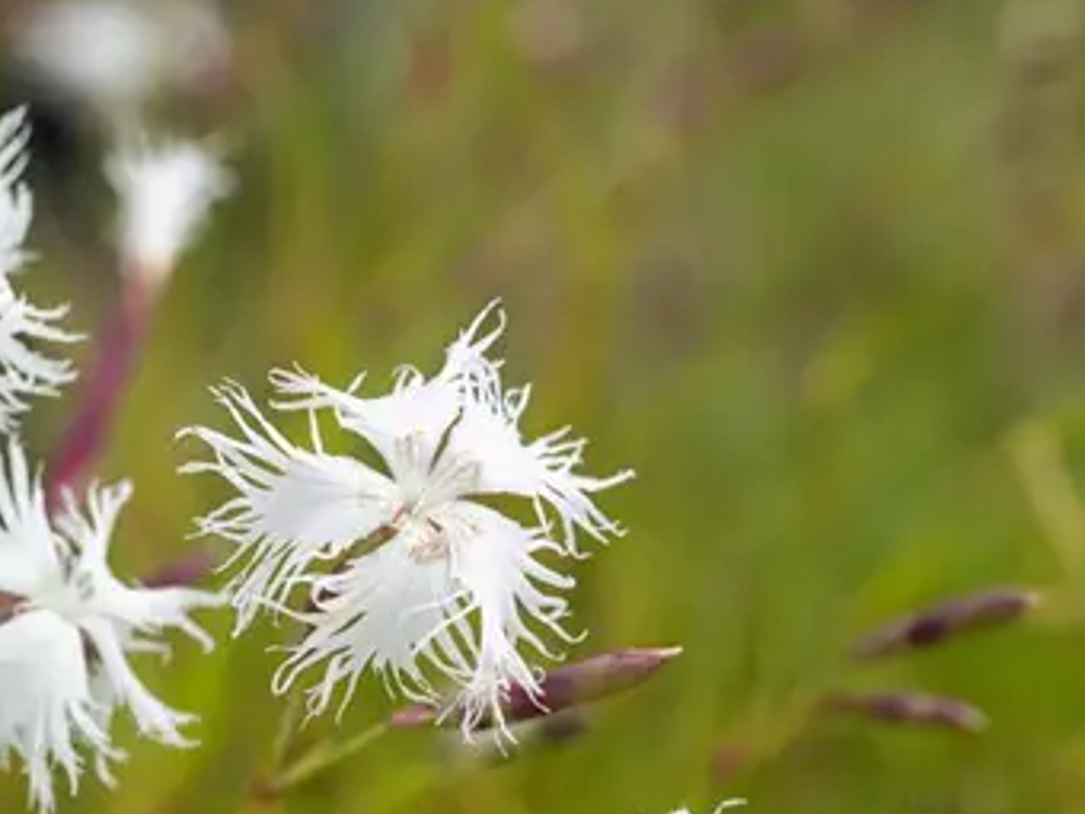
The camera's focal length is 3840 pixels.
The span of the white flower at (406,531) from edge to edge is 3 cm.
The white flower at (406,531) lies at roughly 27 cm from the camera.
